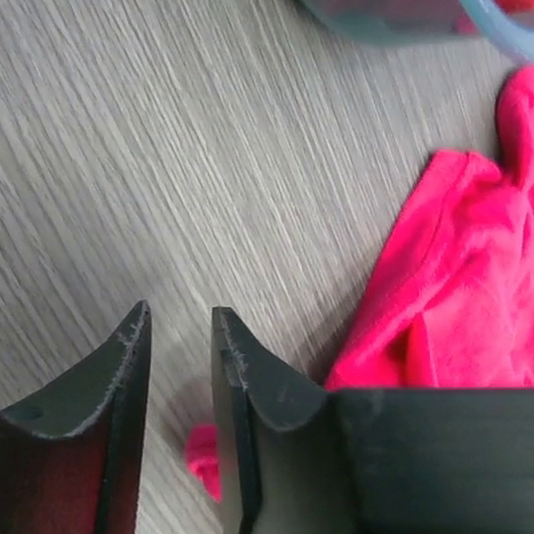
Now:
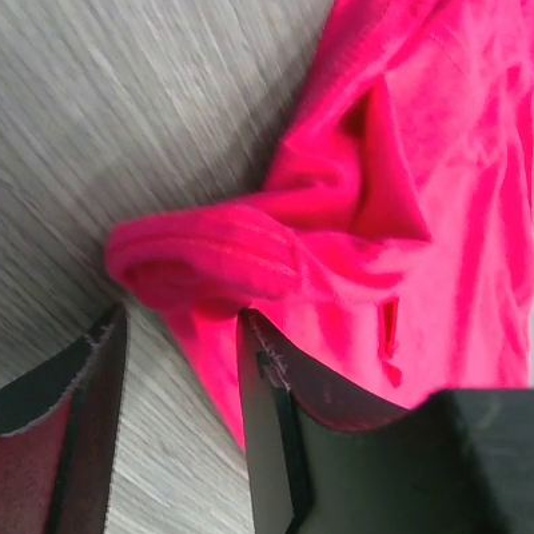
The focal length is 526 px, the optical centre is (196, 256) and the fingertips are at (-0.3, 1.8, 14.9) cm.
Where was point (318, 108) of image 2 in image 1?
[364, 341]
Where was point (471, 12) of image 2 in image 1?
[499, 264]
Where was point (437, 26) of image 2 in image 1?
[466, 277]
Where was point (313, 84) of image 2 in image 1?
[362, 316]
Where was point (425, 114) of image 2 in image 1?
[460, 348]
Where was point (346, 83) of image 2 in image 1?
[389, 320]
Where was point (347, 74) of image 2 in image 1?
[390, 312]
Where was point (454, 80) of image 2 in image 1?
[485, 321]
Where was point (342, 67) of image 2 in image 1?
[385, 307]
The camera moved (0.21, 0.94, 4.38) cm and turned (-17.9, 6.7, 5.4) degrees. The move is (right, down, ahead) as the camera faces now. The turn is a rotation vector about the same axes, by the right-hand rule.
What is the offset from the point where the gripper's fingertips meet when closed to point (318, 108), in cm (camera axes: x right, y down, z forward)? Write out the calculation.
Match in image 1: (364, 341)
Lens distortion: small
Corrected for the turn = (364, 341) rotated by (17.9, -6.7, -5.4) degrees = (298, 162)
Disparity in y = 162 - 108 = 54 px
Pixels from centre = 162 - 256 = -94 px
Depth = (focal length × move down - pixels from centre × move ahead) / disparity = (526 × 0.94 - (-94) × 4.38) / 54 = (494.44 - (-411.72)) / 54 = 906.16 / 54 = 16.8 cm
Right of the camera = (x - centre x) × depth / focal length = (318 - 196) × 16.8 / 526 = 3.9 cm
Down from the camera = (y - centre y) × depth / focal length = (108 - 256) × 16.8 / 526 = -4.7 cm
Offset = (right, down, depth) - fingertips = (3.9, -4.7, 16.8) - (-0.3, 1.8, 14.9) = (4.2, -6.5, 1.9) cm
Between the fingers? no
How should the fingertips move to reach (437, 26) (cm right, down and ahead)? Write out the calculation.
Match in image 1: (466, 277)
Lens distortion: small
Corrected for the turn = (466, 277) rotated by (17.9, -6.7, -5.4) degrees = (395, 89)
Disparity in y = 89 - 26 = 63 px
Pixels from centre = 89 - 256 = -167 px
Depth = (focal length × move down - pixels from centre × move ahead) / disparity = (526 × 0.94 - (-167) × 4.38) / 63 = (494.44 - (-731.46)) / 63 = 1225.9 / 63 = 19.5 cm
Right of the camera ≈ 9.0 cm
Down from the camera ≈ -8.6 cm
Offset = (right, down, depth) - fingertips = (9.0, -8.6, 19.5) - (-0.3, 1.8, 14.9) = (9.3, -10.4, 4.6) cm
Between the fingers? no
